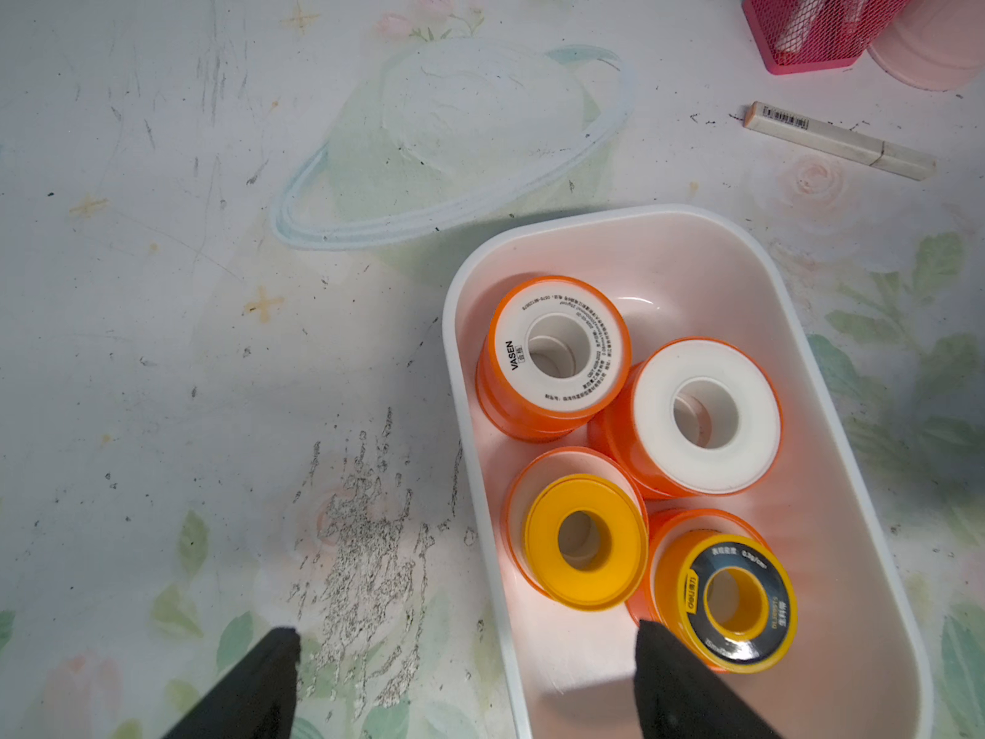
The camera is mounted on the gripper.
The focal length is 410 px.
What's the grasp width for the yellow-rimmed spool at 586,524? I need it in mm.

My estimate is 58mm.

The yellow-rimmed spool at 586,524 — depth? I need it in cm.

About 20.7cm from the camera.

